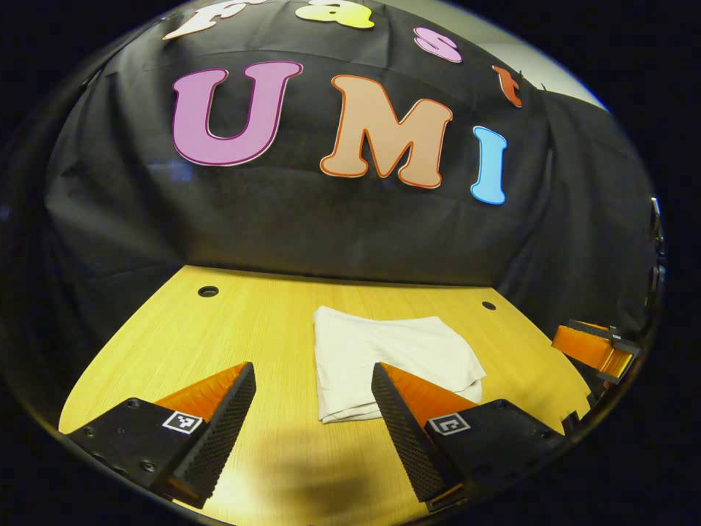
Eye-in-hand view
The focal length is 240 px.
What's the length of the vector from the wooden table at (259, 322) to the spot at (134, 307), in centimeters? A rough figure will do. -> Around 48cm.
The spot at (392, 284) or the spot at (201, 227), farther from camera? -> The spot at (392, 284).
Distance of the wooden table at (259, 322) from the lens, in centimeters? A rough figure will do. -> Around 46cm.
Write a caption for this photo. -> A gripper's view of a folded white cloth on a table, with colourful letters on a black backdrop.
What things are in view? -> A folded white cloth, a table, two black and orange gripper fingers with square markers, a black backdrop with colourful letters, and an orange and black object at the right.
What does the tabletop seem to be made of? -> Light-coloured wood
